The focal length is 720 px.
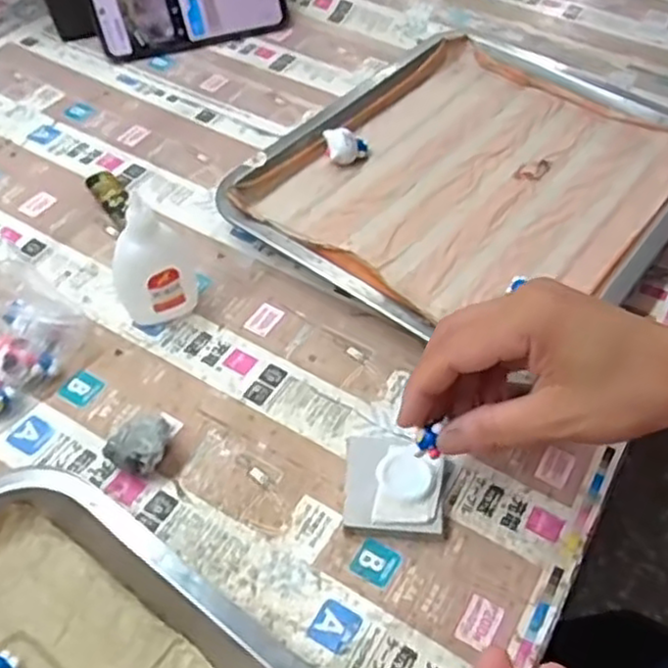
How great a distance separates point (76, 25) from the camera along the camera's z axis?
616 mm

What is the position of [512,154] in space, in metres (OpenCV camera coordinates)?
(0.139, -0.139, 0.554)

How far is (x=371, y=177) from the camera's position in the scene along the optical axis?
20.84 inches

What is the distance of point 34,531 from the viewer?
0.350m

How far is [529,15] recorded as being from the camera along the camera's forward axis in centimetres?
62.7

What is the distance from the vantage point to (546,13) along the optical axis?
2.072ft

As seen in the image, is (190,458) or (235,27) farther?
(235,27)

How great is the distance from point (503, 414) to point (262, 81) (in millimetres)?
403

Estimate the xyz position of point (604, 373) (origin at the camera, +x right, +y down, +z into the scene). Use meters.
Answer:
(0.113, 0.016, 0.295)

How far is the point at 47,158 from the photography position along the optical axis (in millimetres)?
541

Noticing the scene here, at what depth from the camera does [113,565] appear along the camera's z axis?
1.108ft

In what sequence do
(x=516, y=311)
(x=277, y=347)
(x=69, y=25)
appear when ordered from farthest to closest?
(x=69, y=25) → (x=277, y=347) → (x=516, y=311)

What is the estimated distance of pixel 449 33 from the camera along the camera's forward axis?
2.005 feet

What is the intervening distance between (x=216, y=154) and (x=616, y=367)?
357 millimetres

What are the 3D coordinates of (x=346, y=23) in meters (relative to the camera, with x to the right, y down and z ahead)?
(0.012, -0.282, 0.659)

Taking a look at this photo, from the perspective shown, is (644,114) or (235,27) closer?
(644,114)

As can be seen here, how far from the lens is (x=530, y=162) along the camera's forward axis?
54.5 cm

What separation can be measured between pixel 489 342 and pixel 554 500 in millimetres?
112

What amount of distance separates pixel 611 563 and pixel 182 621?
2.969ft

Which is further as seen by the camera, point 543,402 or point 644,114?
point 644,114

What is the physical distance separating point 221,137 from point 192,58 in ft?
0.371

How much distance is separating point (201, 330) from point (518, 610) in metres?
0.237

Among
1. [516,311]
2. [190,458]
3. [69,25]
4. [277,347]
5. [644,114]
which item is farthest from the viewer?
[69,25]
